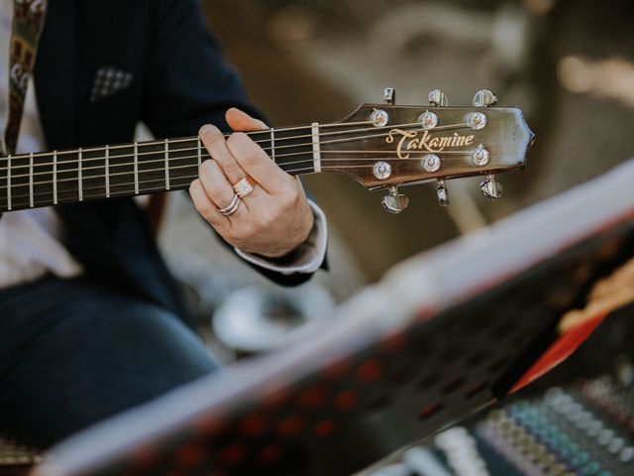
measured depth of the patterned pocket square seen at (109, 82) (mm): 1083
width across the shirt cuff seen at (301, 253) (mm): 72
physical length of the guitar headstock seen at (430, 144) (mm): 178
